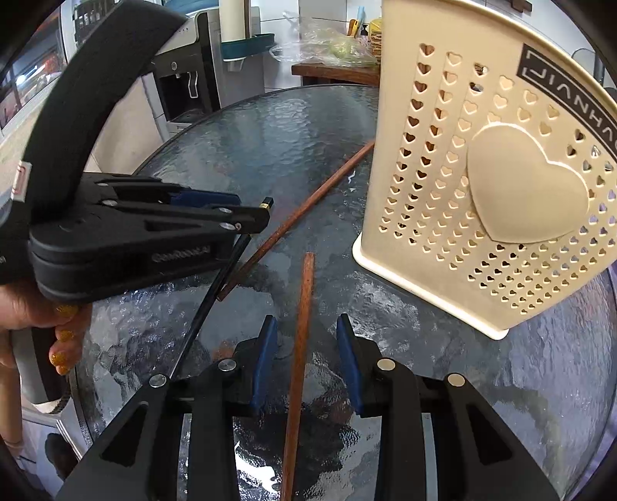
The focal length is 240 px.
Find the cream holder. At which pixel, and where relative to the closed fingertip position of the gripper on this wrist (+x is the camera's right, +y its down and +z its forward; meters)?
(482, 174), offset (0.062, -0.068, -0.064)

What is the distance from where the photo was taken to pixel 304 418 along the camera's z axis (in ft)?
0.351

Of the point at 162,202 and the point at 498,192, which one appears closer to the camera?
the point at 498,192

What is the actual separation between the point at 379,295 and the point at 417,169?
0.086 metres

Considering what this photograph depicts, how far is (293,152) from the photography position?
23.7cm

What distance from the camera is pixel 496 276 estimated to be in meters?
0.094

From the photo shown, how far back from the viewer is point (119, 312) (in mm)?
138

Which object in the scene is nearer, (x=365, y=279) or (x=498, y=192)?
(x=498, y=192)

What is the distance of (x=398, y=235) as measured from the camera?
12.2 centimetres

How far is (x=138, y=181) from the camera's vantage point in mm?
113

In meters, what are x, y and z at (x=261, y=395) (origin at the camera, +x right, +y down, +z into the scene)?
(-0.015, 0.043, 0.065)

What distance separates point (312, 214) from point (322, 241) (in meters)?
0.028

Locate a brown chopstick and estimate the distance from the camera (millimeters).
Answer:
(303, 328), 132 millimeters

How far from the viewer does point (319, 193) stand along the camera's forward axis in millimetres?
188

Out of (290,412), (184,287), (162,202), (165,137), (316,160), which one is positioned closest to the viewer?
(290,412)

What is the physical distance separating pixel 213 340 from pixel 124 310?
8.5cm

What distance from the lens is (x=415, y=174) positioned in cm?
8.6

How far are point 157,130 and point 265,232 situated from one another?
3.085ft

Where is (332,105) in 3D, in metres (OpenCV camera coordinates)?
(0.040, -0.252, 0.324)
